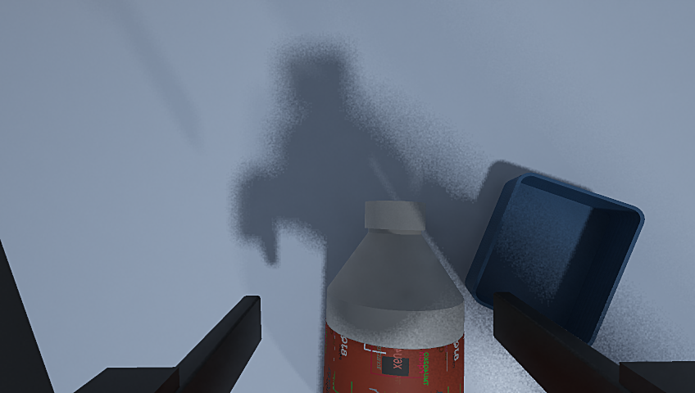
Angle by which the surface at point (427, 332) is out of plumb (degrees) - 63 degrees
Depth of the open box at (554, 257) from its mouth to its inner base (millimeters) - 22 mm
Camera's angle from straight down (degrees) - 14 degrees
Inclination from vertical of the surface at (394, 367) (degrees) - 84 degrees
